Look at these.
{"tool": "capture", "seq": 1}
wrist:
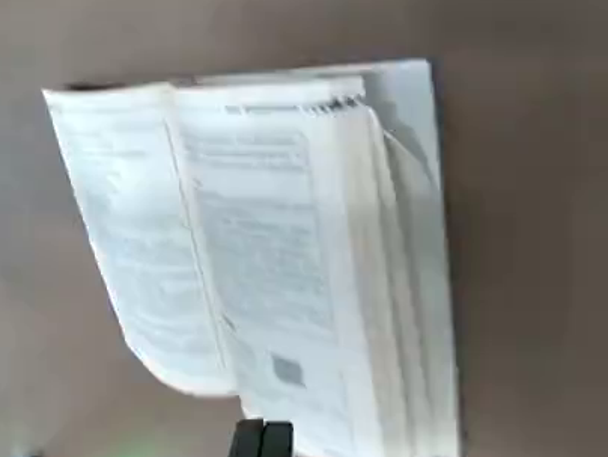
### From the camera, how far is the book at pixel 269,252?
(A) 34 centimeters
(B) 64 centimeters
A

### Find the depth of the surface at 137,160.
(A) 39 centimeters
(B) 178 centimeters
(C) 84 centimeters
A

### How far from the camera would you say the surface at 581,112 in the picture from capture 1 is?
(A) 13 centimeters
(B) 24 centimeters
B

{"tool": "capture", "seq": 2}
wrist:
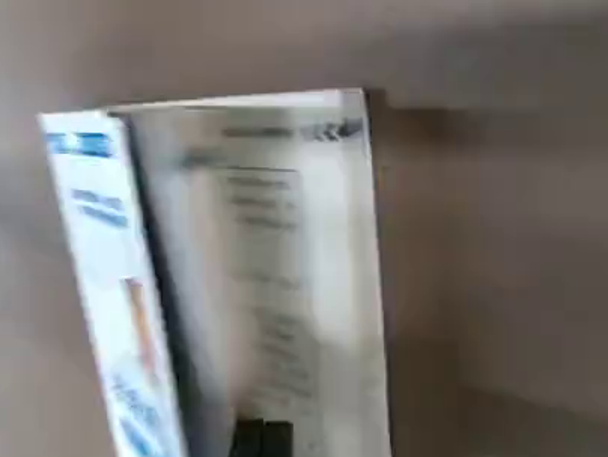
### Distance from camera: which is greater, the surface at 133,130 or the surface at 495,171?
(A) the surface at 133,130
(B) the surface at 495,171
A

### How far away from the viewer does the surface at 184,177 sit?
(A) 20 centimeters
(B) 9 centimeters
A

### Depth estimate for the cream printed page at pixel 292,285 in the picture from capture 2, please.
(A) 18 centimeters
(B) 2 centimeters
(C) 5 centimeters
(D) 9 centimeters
A

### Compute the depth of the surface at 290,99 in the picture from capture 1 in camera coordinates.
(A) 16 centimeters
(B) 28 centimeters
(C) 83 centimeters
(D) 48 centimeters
B

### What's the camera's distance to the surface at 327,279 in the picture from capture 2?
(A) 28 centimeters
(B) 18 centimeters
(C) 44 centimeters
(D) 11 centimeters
B

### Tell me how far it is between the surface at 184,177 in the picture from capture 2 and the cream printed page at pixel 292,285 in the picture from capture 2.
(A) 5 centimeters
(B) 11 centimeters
A

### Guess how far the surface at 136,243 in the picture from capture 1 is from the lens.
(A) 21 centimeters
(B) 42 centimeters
B

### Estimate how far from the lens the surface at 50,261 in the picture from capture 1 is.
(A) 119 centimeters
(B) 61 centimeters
B

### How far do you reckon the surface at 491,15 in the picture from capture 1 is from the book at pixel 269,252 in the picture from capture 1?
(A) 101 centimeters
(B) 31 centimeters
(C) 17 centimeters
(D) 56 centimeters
C

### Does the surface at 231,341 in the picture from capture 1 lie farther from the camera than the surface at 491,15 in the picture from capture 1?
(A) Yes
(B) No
A

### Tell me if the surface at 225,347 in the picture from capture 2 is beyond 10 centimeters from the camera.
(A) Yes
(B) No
A

